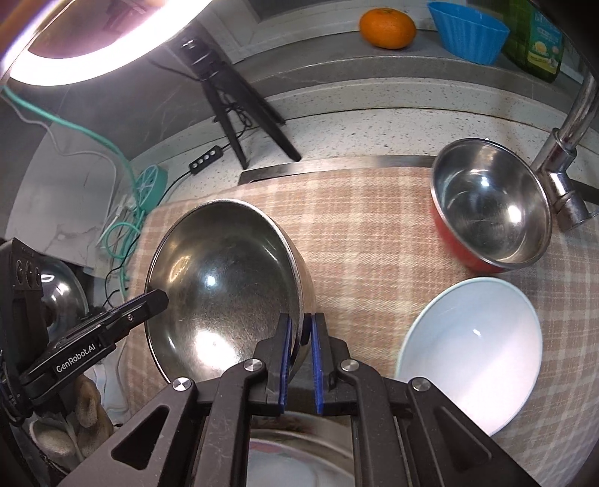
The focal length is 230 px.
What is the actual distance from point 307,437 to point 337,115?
38.4 cm

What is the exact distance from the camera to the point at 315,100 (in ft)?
0.904

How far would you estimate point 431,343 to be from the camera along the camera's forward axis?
0.131 meters

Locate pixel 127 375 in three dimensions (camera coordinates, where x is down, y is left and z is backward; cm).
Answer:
(20.4, 30.7, -28.8)

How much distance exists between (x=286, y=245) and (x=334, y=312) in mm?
97

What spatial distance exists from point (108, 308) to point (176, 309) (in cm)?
42.8

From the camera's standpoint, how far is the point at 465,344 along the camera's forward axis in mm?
129

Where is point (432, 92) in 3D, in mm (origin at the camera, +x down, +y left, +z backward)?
(-226, -177, -213)

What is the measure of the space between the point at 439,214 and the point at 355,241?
0.086 metres

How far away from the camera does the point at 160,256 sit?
0.560 feet

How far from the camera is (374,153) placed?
0.257m

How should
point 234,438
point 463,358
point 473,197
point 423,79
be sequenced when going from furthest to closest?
1. point 423,79
2. point 473,197
3. point 463,358
4. point 234,438

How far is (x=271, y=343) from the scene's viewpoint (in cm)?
9.6

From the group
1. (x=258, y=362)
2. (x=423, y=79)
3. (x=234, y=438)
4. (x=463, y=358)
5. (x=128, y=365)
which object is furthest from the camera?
(x=128, y=365)

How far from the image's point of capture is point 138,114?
0.979 feet

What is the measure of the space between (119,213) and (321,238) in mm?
417

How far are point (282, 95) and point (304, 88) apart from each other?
35 mm

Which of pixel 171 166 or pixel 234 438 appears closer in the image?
pixel 234 438

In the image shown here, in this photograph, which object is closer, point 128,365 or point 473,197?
point 473,197

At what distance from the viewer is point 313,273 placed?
214mm

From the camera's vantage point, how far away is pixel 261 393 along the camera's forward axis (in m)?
0.071

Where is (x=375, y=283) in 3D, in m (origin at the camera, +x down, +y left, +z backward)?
(0.020, -0.064, -0.190)

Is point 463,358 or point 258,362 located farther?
point 463,358
